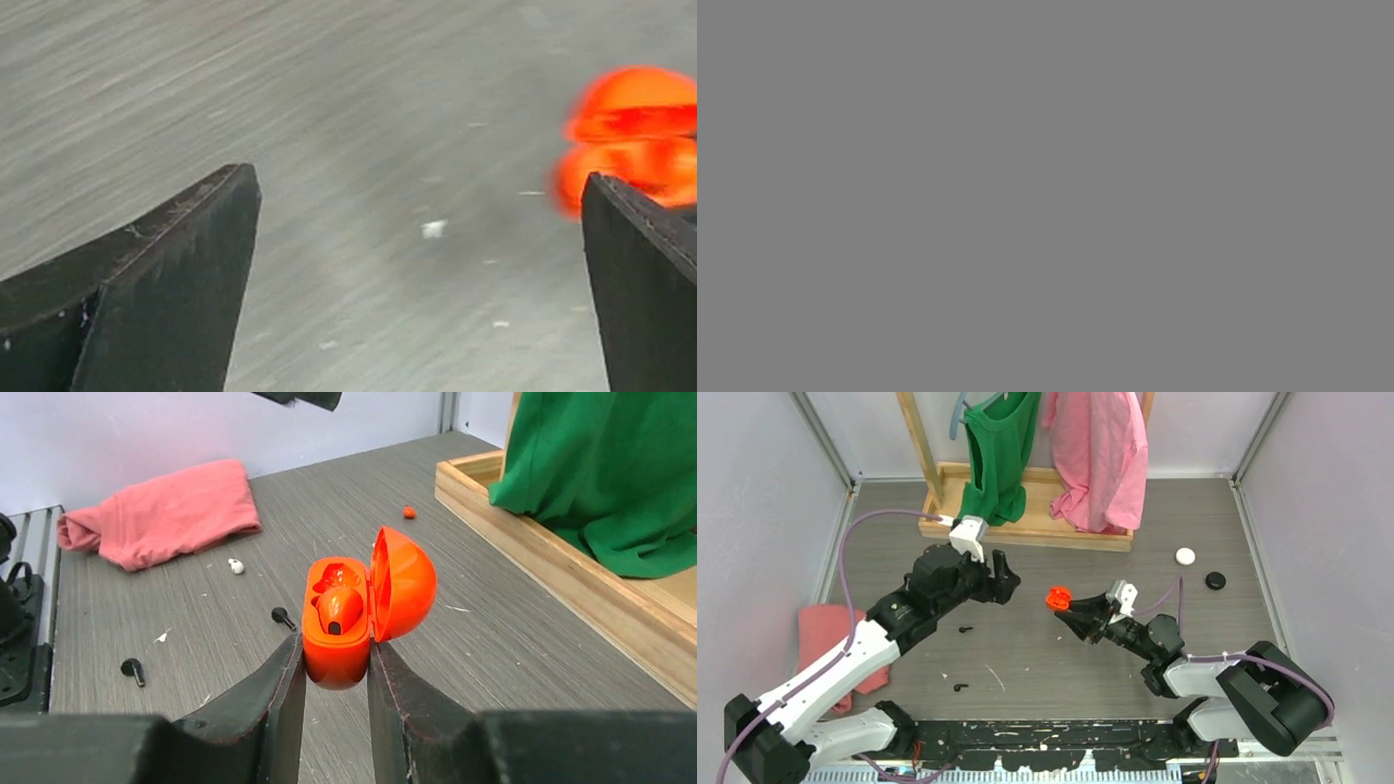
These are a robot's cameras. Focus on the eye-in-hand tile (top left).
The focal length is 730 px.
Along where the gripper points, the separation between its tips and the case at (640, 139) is 4.6 cm.
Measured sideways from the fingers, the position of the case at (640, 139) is 6.6 cm right.
